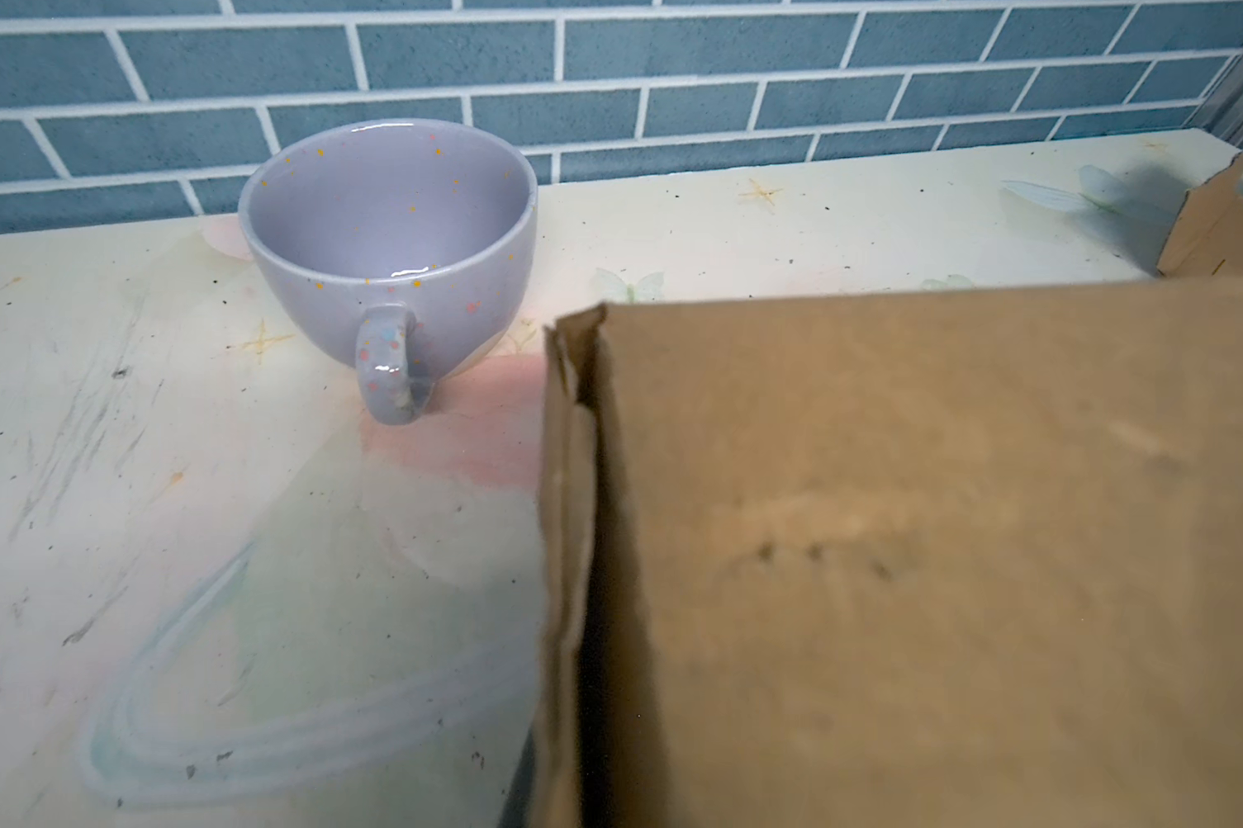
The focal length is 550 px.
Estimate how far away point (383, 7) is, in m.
0.326
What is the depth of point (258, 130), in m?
0.358
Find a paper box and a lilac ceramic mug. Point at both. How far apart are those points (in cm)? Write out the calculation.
Paper box: pixel (1225, 236), depth ≈ 32.7 cm
Lilac ceramic mug: pixel (388, 211), depth ≈ 28.7 cm
Difference across the image ≈ 47.8 cm
Depth difference = 32.7 - 28.7 = 4.0 cm
Straight-line distance = √(difference across the image² + depth difference²) = √(47.8² + 4.0²) = 48.0 cm
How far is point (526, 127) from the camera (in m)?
0.396
